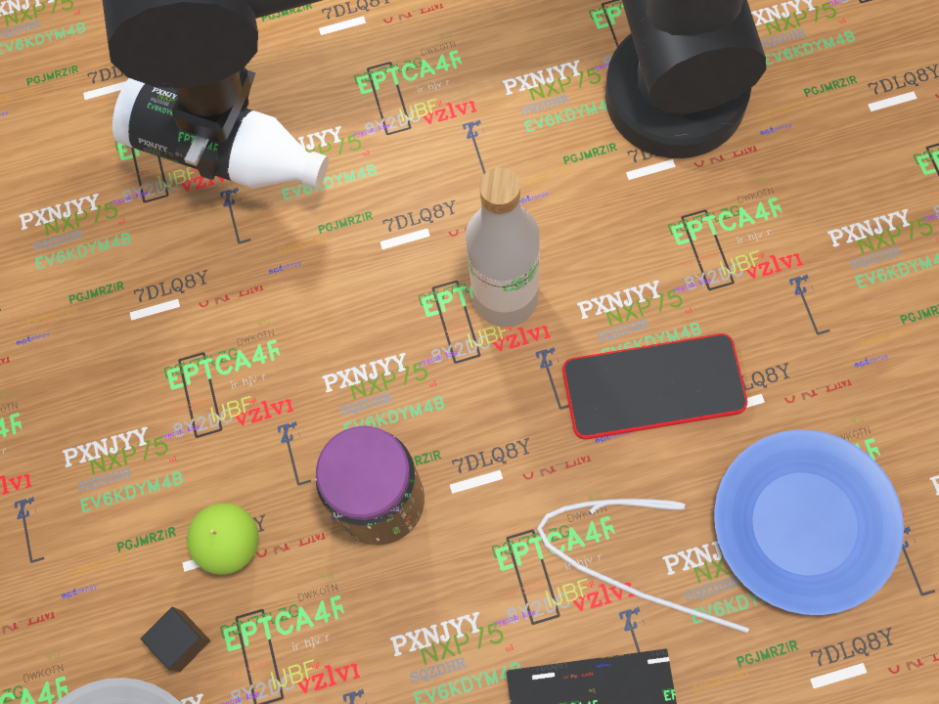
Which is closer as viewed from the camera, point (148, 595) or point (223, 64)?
point (223, 64)

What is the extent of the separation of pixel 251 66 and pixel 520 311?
0.379 meters

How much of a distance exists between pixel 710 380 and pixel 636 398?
2.66 inches

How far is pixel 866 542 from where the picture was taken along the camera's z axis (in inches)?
40.90

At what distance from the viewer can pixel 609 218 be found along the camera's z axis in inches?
45.27

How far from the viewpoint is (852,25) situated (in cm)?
120.1

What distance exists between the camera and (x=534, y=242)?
38.94 inches

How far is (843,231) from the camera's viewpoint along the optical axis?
1135 mm

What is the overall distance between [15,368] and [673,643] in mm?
637

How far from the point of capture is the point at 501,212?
92.0 centimetres

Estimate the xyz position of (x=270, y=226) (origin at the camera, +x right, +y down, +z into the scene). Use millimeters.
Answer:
(-187, -118, 1164)

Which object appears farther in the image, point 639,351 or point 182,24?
point 639,351

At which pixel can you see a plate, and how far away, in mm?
[809, 522], 1050 mm

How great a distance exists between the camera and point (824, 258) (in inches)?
44.39

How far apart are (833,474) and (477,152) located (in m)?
0.440

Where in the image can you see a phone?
[654,386]

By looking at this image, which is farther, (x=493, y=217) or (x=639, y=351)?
(x=639, y=351)

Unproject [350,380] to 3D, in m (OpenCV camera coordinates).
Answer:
(-0.107, 0.026, 1.113)

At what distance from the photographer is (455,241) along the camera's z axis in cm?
115.0
